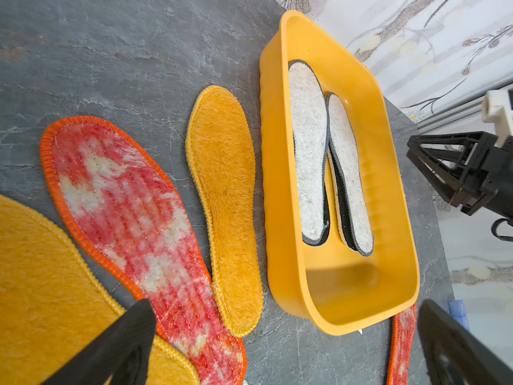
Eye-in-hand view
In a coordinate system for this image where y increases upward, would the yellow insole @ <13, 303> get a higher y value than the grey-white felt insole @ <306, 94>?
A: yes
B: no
B: no

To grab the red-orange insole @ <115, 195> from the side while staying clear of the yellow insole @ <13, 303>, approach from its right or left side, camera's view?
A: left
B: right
B: right

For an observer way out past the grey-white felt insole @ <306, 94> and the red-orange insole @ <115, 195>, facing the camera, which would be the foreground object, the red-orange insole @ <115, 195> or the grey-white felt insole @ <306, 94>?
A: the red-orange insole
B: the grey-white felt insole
B: the grey-white felt insole

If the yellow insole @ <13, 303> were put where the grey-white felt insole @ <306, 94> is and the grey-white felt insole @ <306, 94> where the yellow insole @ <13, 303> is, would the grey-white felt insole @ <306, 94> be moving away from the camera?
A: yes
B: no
B: no

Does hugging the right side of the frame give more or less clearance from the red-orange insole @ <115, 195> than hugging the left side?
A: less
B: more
B: more

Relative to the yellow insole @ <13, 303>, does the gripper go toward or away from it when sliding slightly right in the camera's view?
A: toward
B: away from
B: away from

